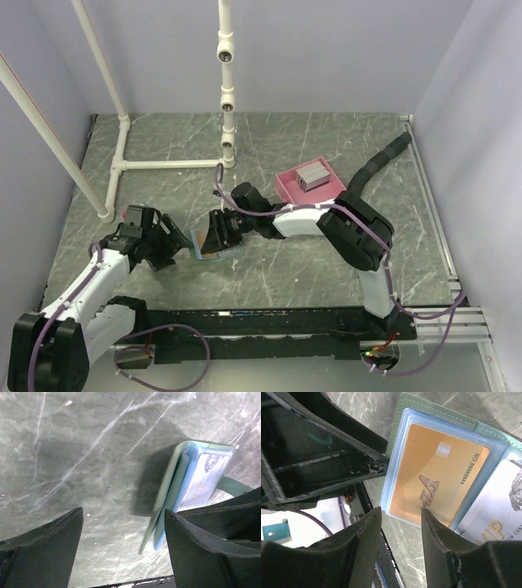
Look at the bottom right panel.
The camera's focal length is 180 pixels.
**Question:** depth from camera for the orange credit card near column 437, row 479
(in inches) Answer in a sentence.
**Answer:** The z-distance from the camera to the orange credit card near column 437, row 479 is 4.8 inches.

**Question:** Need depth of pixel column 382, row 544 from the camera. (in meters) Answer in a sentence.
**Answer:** The depth of pixel column 382, row 544 is 0.297 meters.

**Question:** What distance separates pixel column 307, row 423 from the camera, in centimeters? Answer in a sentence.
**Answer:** The range from the camera to pixel column 307, row 423 is 12.3 centimeters.

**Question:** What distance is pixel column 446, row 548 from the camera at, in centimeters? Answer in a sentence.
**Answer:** Pixel column 446, row 548 appears at a camera distance of 6.6 centimeters.

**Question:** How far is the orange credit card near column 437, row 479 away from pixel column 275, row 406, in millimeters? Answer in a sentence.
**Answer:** The segment joining the orange credit card near column 437, row 479 and pixel column 275, row 406 has a length of 114 millimeters.

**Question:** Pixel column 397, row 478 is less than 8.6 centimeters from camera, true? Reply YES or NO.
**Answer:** NO

